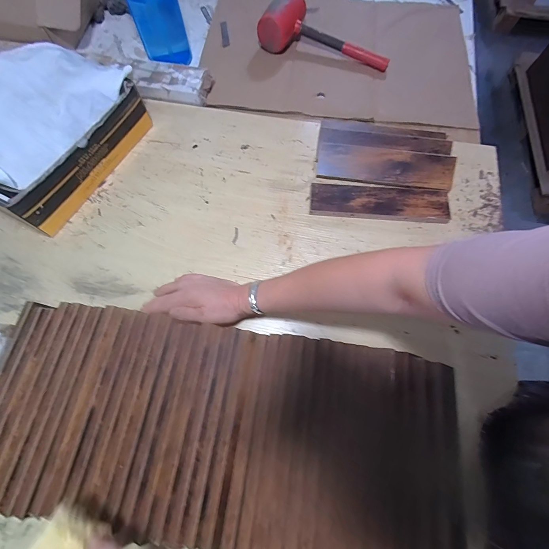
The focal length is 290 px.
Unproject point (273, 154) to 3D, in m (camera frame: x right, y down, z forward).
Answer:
(-0.003, -0.242, 0.574)

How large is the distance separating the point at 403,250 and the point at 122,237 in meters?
0.46

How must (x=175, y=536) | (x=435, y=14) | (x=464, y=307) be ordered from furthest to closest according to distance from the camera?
(x=435, y=14) → (x=175, y=536) → (x=464, y=307)

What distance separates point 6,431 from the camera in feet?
1.16

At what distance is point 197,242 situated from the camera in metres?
0.51

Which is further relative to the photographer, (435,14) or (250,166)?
(435,14)

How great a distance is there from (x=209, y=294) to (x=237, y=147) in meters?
0.34

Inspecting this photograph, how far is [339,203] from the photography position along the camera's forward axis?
1.684 feet

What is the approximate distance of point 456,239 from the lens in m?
0.51

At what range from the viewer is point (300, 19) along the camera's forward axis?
2.270 ft

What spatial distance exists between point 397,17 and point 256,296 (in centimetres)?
86.4

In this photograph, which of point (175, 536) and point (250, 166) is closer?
point (175, 536)

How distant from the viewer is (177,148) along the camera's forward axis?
587 millimetres

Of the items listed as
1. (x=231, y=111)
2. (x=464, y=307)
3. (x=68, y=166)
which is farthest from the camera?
(x=231, y=111)

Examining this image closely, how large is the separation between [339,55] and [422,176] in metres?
0.41

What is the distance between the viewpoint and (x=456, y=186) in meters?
0.54

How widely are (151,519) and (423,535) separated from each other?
315 millimetres

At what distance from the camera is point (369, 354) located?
1.282 feet

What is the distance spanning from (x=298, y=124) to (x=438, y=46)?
0.51 meters

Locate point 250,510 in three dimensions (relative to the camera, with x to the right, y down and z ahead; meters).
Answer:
(-0.027, 0.270, 0.326)

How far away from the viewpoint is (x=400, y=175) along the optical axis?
1.717 feet

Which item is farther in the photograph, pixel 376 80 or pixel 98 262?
pixel 376 80

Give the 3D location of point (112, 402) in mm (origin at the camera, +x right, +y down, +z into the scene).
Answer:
(-210, 165, 368)
